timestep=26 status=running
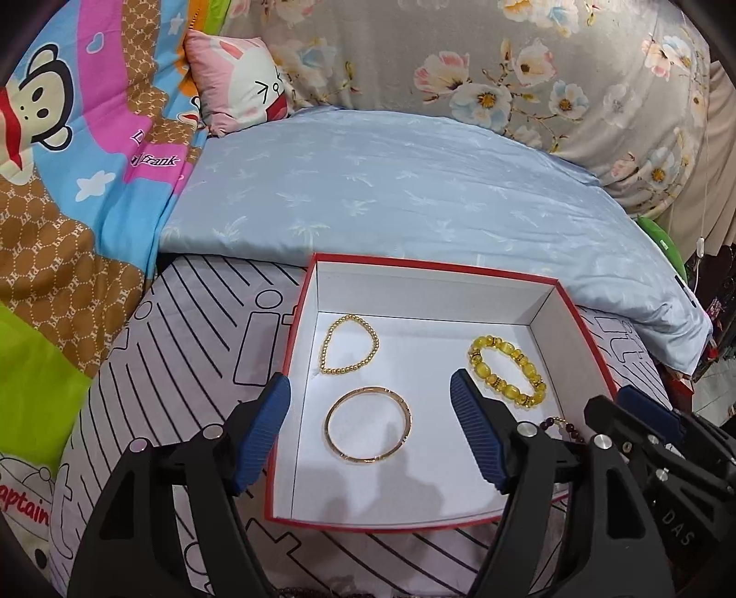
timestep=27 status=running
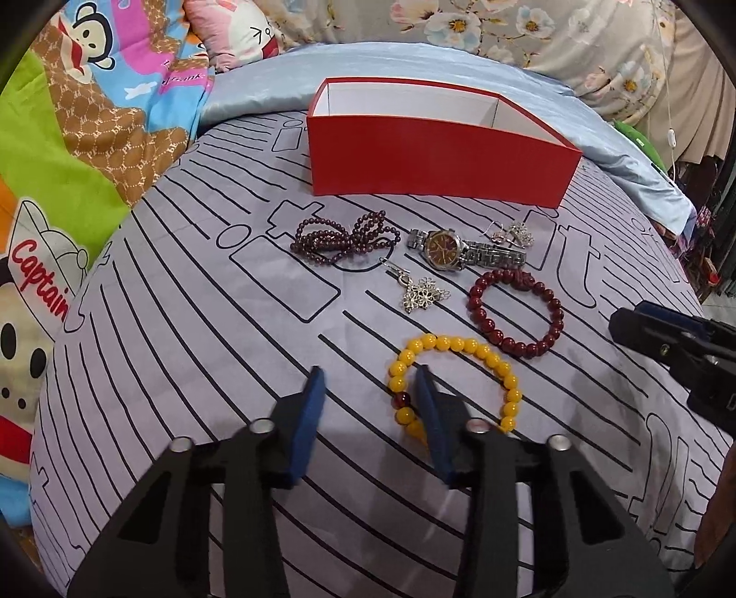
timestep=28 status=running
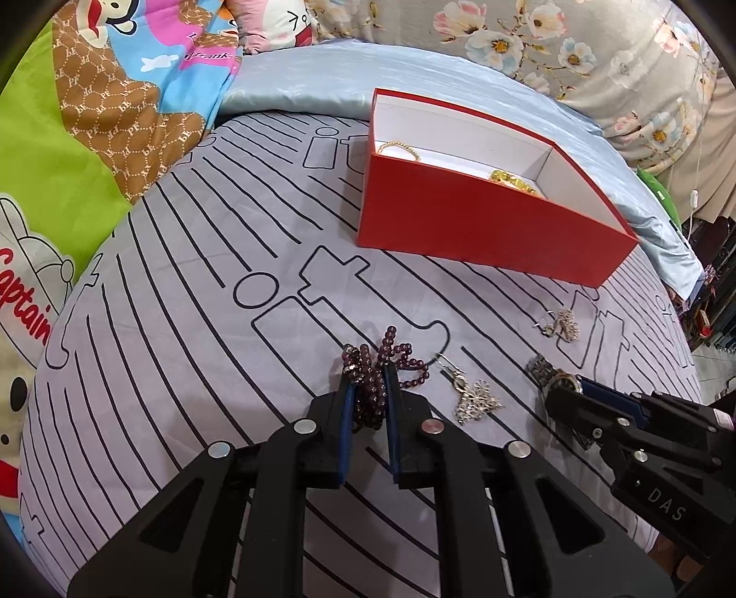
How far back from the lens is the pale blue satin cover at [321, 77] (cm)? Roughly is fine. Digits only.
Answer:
33
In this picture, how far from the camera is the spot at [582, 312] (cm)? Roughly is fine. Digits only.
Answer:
18
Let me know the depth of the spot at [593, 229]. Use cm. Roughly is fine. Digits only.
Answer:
15
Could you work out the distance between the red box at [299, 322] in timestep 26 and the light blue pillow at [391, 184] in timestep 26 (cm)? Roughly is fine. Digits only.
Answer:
30
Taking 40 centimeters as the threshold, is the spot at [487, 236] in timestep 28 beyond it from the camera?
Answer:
no
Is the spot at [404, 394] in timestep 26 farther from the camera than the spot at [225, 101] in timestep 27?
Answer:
no
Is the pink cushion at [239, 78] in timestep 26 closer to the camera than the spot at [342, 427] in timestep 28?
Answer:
no
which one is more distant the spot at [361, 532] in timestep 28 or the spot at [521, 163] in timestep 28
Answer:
spot at [521, 163] in timestep 28
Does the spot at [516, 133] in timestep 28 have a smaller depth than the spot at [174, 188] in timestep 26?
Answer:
yes
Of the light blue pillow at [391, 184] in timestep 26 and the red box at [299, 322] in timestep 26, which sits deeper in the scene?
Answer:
light blue pillow
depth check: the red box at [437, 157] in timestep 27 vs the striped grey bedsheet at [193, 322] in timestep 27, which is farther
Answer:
red box
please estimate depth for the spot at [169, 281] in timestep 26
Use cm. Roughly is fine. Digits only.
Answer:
26
